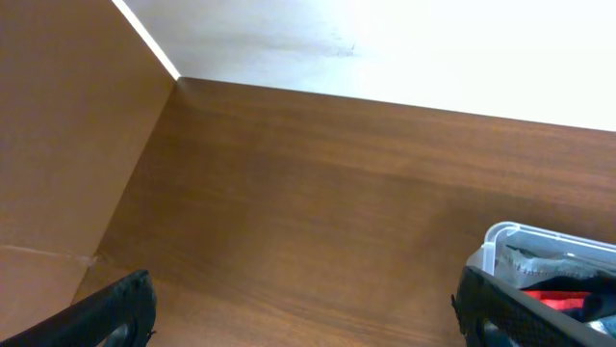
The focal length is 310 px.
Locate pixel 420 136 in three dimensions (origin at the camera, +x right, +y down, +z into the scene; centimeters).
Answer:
(20.4, -7.1, 58.1)

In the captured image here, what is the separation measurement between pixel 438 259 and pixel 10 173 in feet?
2.10

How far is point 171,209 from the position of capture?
1.969ft

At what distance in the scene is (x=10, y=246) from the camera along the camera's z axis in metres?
0.45

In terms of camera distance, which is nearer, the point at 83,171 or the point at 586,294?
the point at 586,294

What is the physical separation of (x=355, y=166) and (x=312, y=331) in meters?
0.29

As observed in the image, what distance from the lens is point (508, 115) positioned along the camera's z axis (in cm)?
56.2

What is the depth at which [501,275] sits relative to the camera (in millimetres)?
406

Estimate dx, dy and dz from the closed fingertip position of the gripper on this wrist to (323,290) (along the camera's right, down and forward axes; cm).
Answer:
(2.3, 15.3, 40.8)

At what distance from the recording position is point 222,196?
0.59 meters

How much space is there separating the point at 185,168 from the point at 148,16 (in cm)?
28.5

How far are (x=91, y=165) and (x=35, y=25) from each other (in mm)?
226

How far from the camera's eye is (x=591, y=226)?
0.48 metres

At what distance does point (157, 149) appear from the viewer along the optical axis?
0.66m

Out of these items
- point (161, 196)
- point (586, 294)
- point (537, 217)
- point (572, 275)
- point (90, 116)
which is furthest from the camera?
point (161, 196)

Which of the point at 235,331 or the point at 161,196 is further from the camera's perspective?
the point at 161,196

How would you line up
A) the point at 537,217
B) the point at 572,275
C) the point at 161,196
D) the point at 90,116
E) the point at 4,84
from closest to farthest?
the point at 572,275, the point at 4,84, the point at 537,217, the point at 90,116, the point at 161,196

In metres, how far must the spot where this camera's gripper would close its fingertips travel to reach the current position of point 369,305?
0.43

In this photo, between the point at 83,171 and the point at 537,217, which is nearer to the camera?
the point at 537,217

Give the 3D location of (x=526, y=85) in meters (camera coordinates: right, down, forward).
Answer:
(0.339, -0.140, 0.485)

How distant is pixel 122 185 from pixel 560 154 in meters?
0.82

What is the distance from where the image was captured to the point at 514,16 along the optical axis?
38.4cm

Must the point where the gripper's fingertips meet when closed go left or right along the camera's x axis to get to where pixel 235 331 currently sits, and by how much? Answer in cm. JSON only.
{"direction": "left", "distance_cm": 12.0}

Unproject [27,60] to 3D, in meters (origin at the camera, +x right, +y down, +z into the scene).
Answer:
(-0.391, -0.158, 0.428)

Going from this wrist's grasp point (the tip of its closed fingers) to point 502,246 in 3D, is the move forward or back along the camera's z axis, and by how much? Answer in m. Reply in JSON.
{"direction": "forward", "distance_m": 0.308}

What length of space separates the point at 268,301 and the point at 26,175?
406mm

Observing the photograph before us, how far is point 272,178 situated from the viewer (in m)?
0.59
